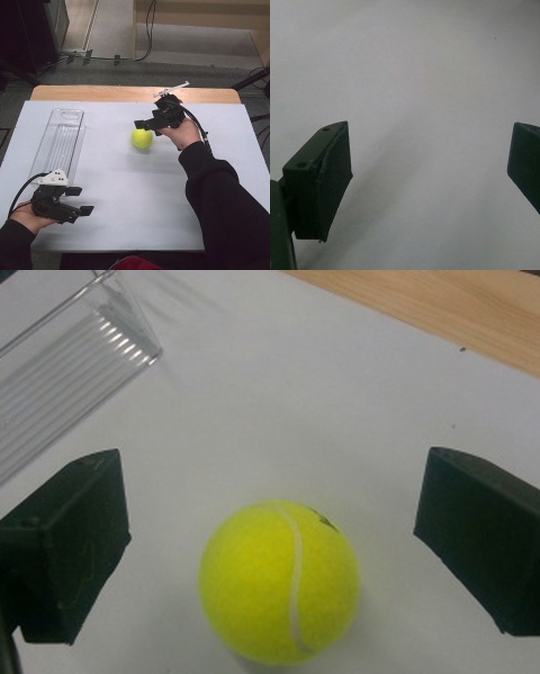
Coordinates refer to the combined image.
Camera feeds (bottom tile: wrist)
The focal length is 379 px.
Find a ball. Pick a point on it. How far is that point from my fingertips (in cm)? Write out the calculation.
Where the fingertips would meet: pixel (275, 499), depth ≈ 11.2 cm
Ball: pixel (279, 583), depth ≈ 13.3 cm
Forward = object depth − fingertip depth = 13.3 − 11.2 = 2.1 cm
Right of the fingertips ≈ 0.3 cm
Down from the fingertips ≈ 3.1 cm
Straight-line distance = √(forward² + right² + down²) = √(2.1² + 0.3² + 3.1²) = 3.8 cm
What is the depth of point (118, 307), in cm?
31.9
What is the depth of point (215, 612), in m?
0.144
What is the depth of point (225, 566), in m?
0.141
